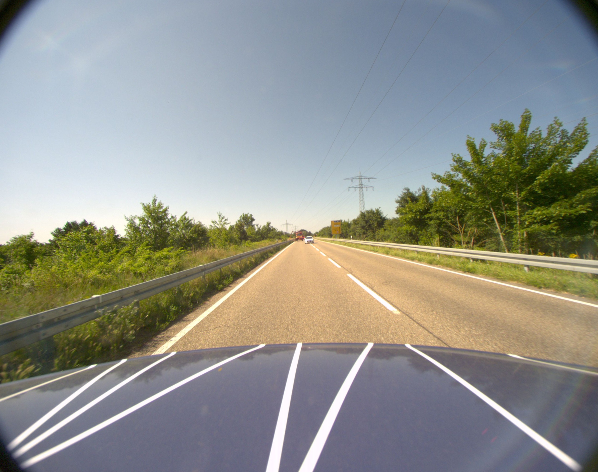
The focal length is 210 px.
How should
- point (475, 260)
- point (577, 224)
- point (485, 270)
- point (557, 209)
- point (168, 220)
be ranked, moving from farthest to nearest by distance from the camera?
point (168, 220), point (577, 224), point (557, 209), point (475, 260), point (485, 270)

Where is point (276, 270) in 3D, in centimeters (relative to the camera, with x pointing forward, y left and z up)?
(1043, 117, -158)

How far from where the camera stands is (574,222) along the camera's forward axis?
38.8 feet

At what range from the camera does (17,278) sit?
6989 millimetres

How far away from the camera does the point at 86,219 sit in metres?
72.6

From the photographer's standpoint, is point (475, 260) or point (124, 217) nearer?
point (475, 260)

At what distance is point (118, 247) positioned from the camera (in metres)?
11.5

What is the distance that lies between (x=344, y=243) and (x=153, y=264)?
78.8 ft

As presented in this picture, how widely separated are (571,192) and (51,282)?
79.1 feet

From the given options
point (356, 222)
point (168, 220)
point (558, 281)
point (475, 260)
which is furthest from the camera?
point (356, 222)

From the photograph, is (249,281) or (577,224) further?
(577,224)

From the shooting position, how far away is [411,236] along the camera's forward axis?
25752 mm

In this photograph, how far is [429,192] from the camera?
24054mm

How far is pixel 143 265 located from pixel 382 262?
1204 centimetres

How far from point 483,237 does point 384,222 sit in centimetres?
2075

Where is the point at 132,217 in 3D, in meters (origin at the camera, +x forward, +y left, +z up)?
(13.87, 11.06, 1.35)

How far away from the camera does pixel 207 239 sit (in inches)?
880

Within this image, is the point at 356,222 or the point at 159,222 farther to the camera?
the point at 356,222

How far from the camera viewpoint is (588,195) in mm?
9880

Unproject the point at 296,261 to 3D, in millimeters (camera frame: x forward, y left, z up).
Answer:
(13926, 233, -1495)

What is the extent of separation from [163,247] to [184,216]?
4.88 m

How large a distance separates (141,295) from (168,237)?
1295 cm

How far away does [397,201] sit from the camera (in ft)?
86.0
